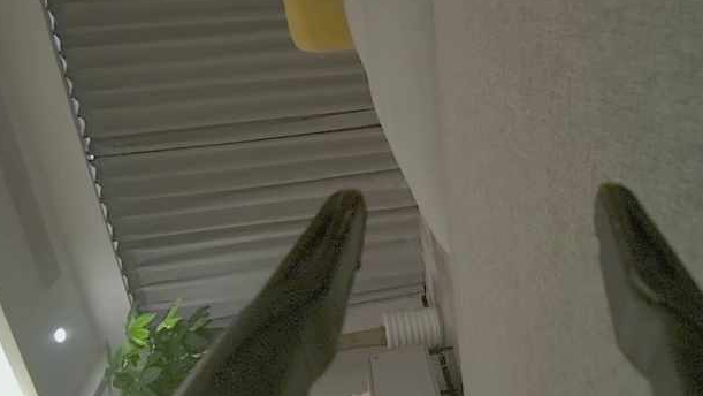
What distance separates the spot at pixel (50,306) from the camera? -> 391.1 centimeters
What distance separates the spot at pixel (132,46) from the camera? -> 371.4 centimeters
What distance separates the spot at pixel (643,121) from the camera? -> 12.8 centimeters
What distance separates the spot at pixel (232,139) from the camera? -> 393.2 centimeters
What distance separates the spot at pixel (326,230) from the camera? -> 9.8 centimeters
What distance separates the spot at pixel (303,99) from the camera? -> 383.7 centimeters
